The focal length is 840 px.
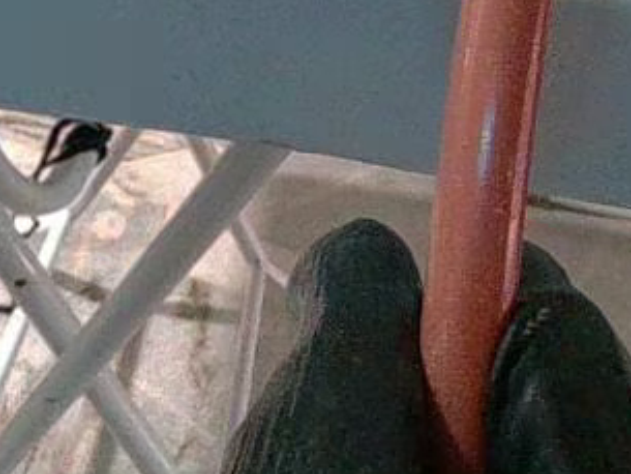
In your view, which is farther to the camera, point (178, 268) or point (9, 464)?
point (9, 464)

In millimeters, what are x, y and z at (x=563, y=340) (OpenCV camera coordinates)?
(20, 8, 67)

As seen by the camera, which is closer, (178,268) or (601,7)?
(601,7)

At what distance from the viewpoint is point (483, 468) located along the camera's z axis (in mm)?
65

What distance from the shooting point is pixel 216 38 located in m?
0.124

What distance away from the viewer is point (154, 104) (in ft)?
0.430

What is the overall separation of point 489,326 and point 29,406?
0.483 metres

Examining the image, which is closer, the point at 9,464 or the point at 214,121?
the point at 214,121

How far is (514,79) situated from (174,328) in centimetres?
95.7

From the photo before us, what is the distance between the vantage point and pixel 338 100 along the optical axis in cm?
12.8

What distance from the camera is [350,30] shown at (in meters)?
0.120

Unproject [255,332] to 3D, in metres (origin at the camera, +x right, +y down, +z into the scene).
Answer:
(-0.072, 0.115, 1.020)

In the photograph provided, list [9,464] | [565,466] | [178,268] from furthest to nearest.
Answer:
1. [9,464]
2. [178,268]
3. [565,466]

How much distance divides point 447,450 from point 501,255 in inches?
0.69

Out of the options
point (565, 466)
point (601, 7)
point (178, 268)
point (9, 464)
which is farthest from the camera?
point (9, 464)

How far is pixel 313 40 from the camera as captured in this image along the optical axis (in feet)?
0.400

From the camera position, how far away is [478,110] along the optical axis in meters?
0.078

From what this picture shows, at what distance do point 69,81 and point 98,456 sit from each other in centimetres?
80.2

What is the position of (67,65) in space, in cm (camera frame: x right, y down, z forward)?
(-3.7, -2.6, 12.8)

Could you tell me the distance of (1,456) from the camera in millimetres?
537

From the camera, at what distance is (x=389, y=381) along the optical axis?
66 mm
